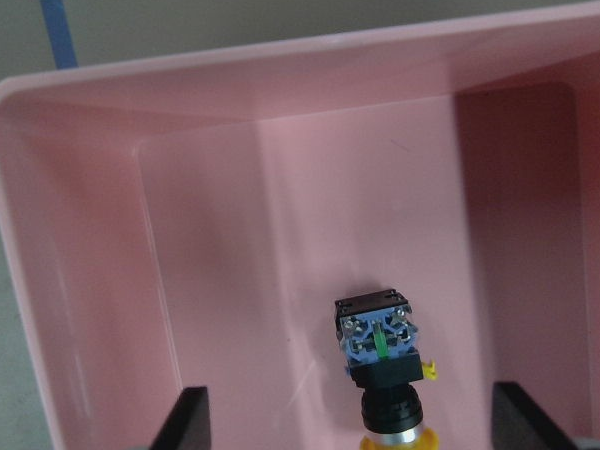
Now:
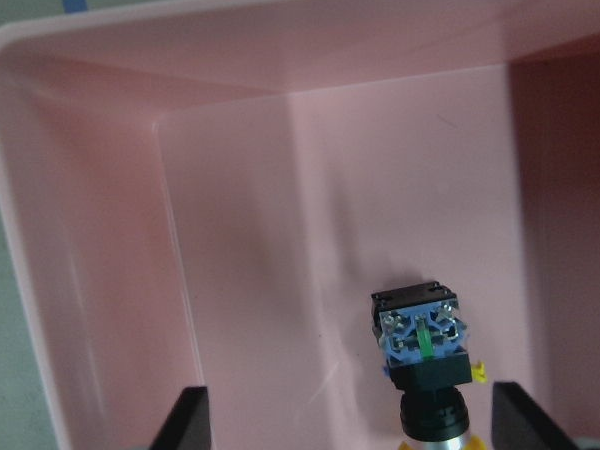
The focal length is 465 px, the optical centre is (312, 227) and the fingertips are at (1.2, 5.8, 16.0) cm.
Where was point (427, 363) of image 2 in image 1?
[383, 363]
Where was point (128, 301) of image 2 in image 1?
[112, 314]
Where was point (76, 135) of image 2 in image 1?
[65, 167]
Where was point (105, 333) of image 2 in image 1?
[92, 344]
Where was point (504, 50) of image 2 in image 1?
[449, 83]
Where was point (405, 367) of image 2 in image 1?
[363, 366]
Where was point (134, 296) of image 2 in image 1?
[117, 309]
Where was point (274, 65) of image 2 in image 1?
[241, 101]
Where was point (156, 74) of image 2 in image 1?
[137, 111]
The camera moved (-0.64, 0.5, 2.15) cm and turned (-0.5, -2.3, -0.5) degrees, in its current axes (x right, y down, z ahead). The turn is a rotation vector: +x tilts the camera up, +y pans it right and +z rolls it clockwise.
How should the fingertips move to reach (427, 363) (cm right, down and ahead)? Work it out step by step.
Same point in image 1: (383, 363)
Lens distortion: small
With the camera's turn undone = (383, 363) rotated by (0.5, 2.3, 0.5) degrees = (401, 360)
Disparity in x = 401 − 427 = -26 px
Pixels from centre = 401 − 312 = 89 px
Depth = (focal length × move right − pixels from centre × move ahead) ÷ disparity = (465 × (-0.64) − 89 × 2.15) ÷ (-26) = (-297.6 − 191.35) ÷ (-26) = -488.95 ÷ (-26) = 18.8 cm
Right of the camera = (x − centre x) × depth ÷ focal length = (427 − 312) × 18.8 ÷ 465 = 4.6 cm
Down from the camera = (y − centre y) × depth ÷ focal length = (363 − 227) × 18.8 ÷ 465 = 5.5 cm
Offset = (right, down, depth) − fingertips = (4.6, 5.5, 18.8) − (1.2, 5.8, 16.0) = (3.4, -0.3, 2.8) cm
Between the fingers? no
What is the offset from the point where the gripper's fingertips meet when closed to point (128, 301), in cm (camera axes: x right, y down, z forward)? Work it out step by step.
Same point in image 1: (112, 314)
Lens distortion: small
With the camera's turn undone = (112, 314) rotated by (0.5, 2.3, 0.5) degrees = (133, 307)
Disparity in y = 307 − 301 = 6 px, too small to triangulate
Depth ≈ 16.3 cm
Right of the camera = (x − centre x) × depth ÷ focal length = (128 − 312) × 16.3 ÷ 465 = -6.4 cm
Down from the camera = (y − centre y) × depth ÷ focal length = (301 − 227) × 16.3 ÷ 465 = 2.6 cm
Offset = (right, down, depth) − fingertips = (-6.4, 2.6, 16.3) − (1.2, 5.8, 16.0) = (-7.6, -3.2, 0.3) cm
Between the fingers? no
